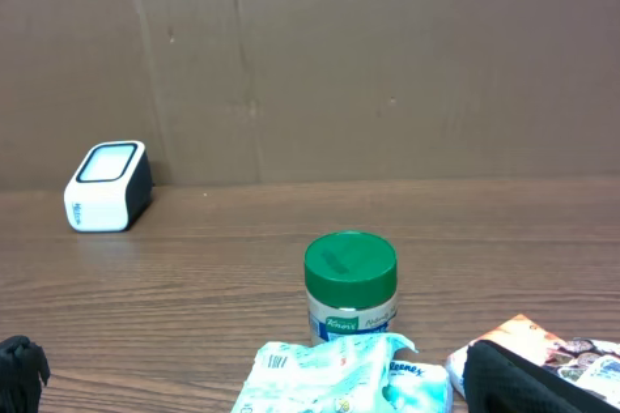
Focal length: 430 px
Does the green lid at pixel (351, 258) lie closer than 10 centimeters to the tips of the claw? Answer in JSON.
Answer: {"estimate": false}
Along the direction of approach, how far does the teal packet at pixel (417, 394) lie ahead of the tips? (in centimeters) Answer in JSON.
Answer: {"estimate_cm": 11.5}
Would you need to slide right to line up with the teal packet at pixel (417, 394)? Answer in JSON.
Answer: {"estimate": true}
